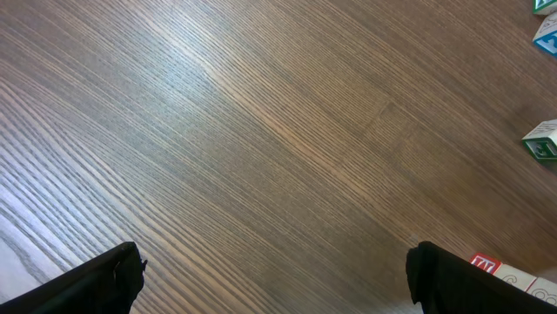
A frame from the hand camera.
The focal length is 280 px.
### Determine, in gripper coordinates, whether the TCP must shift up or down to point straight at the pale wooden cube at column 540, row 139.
down

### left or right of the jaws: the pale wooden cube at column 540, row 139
right

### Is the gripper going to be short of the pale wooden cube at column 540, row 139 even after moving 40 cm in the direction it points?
nope

